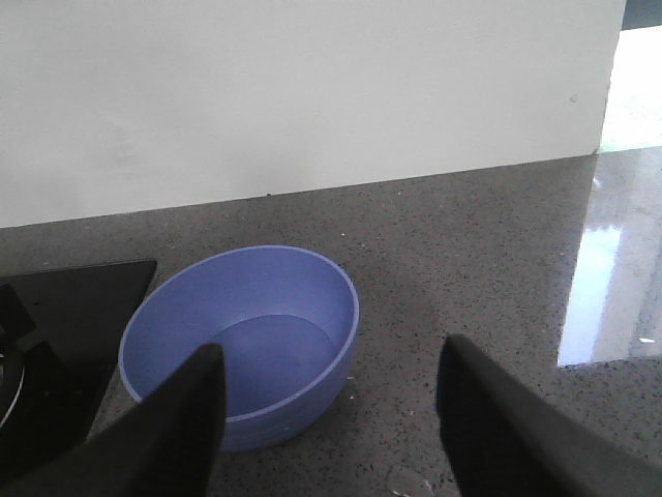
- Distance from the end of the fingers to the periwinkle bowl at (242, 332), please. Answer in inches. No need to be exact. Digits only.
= 11
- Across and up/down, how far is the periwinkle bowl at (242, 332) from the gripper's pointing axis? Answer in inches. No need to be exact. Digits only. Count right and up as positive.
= [-3, -5]
